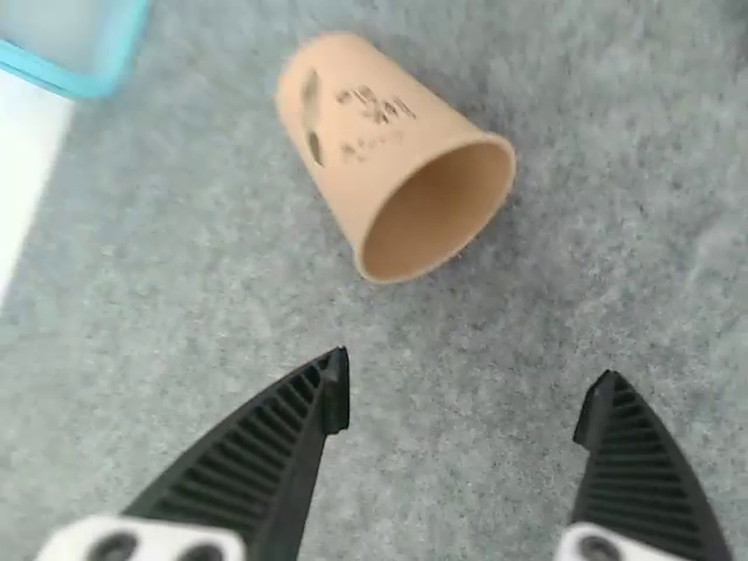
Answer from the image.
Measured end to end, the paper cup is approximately 11.0 centimetres.
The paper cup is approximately 6.3 centimetres in width.
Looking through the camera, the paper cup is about 18.0 centimetres away.
